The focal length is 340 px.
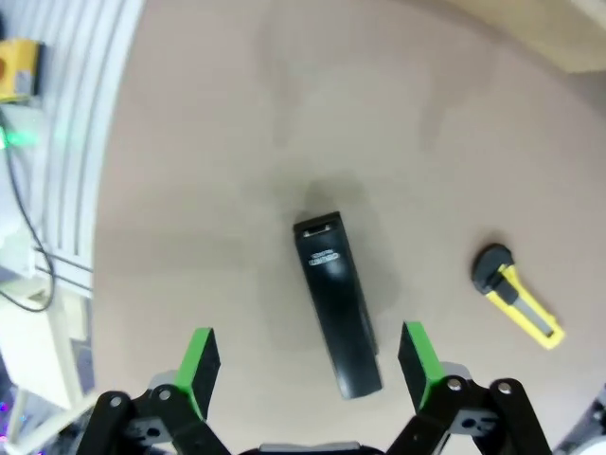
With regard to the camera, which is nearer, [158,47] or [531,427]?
[531,427]

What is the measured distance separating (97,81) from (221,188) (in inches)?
9.76

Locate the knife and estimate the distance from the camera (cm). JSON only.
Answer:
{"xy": [519, 296], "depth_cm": 23.7}

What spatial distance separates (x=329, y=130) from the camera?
0.210 metres

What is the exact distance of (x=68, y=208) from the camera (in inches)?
14.14

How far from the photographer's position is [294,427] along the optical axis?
0.941 feet

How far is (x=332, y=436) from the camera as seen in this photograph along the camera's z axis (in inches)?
11.45

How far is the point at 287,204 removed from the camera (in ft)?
0.737

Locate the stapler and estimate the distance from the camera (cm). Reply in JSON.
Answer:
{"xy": [338, 304], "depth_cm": 20.0}

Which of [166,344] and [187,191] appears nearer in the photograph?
[187,191]

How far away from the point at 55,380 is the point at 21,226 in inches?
14.46

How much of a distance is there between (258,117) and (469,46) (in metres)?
0.151

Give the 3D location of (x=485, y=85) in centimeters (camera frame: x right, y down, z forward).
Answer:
(12.4, -10.2, 19.7)

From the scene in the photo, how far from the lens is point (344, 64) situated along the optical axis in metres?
0.197

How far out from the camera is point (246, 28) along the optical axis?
0.191 meters

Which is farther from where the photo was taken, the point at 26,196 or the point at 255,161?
the point at 26,196

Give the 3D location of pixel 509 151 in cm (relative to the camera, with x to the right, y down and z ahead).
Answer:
(14.7, -5.9, 21.0)

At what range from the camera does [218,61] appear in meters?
0.197

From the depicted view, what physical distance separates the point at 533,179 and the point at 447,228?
8.1 cm
